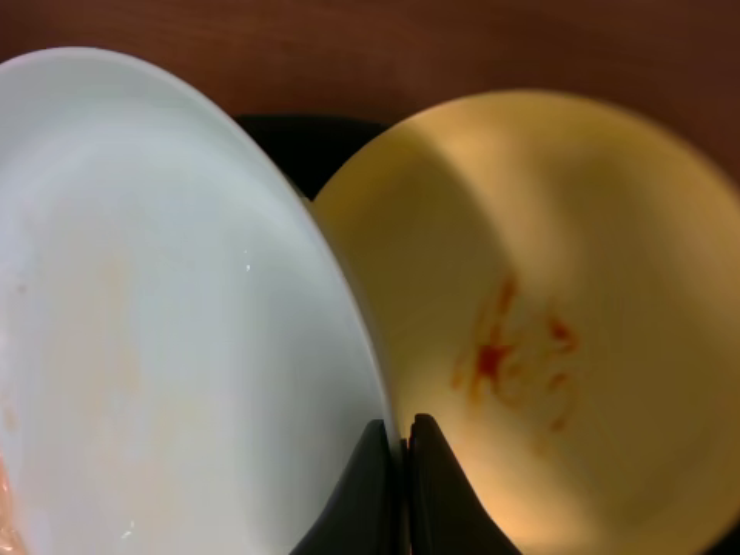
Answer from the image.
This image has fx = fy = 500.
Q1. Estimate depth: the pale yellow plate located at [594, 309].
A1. Around 0.19m

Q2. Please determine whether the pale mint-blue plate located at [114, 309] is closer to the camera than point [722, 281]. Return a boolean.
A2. True

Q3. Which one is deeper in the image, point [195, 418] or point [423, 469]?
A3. Point [195, 418]

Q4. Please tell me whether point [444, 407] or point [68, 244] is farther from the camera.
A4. Point [444, 407]

